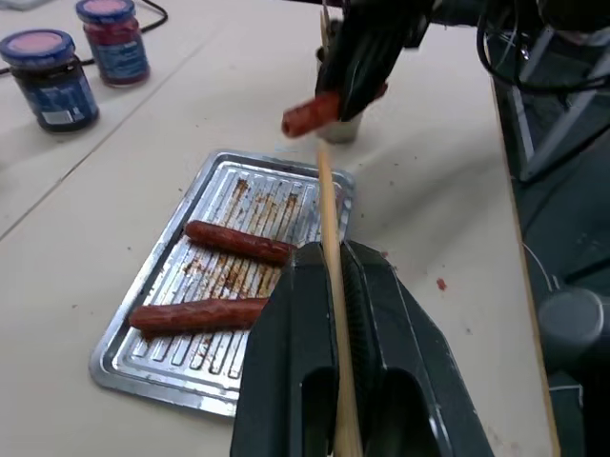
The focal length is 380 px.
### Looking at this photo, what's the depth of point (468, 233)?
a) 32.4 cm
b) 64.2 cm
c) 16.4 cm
a

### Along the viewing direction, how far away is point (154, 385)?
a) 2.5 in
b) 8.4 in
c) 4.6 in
b

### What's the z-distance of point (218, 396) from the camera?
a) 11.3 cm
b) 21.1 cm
b

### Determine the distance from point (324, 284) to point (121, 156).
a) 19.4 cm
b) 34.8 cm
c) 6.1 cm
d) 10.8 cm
b

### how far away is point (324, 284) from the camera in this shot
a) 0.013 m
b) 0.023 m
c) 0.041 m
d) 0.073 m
d

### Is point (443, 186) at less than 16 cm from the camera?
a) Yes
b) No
b

